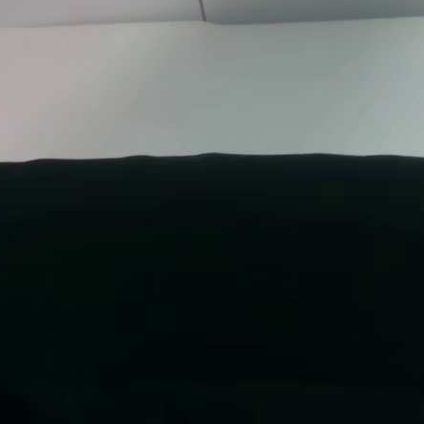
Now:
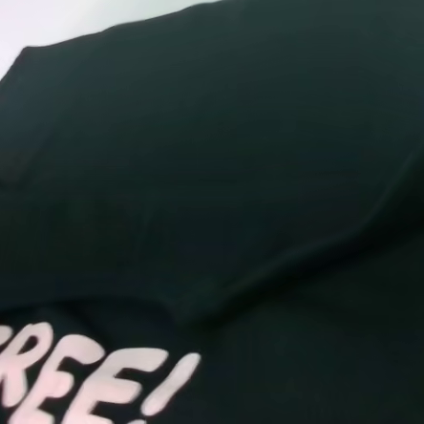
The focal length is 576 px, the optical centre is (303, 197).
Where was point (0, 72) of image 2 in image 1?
out of view
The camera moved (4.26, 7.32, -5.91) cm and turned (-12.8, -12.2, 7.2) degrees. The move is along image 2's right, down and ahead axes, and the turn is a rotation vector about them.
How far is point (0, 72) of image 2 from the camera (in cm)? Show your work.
In image 1: out of view, so can't triangulate
Depth ≈ 63.9 cm
